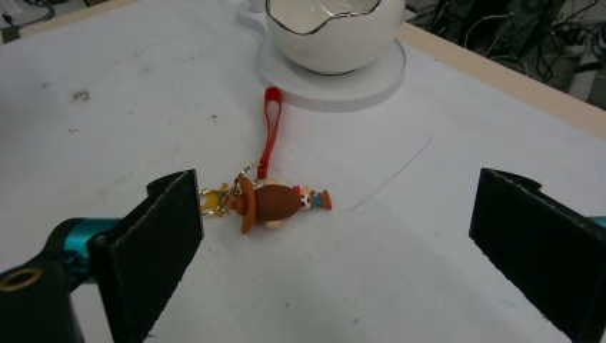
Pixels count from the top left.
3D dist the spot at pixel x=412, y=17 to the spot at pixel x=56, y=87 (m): 1.470
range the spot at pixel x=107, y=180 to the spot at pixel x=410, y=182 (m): 0.253
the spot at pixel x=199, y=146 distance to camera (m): 0.283
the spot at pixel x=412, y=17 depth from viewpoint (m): 1.427
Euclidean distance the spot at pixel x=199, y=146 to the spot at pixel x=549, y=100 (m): 0.364
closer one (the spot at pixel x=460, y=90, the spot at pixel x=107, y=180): spot at pixel x=107, y=180
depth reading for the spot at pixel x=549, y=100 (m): 0.328
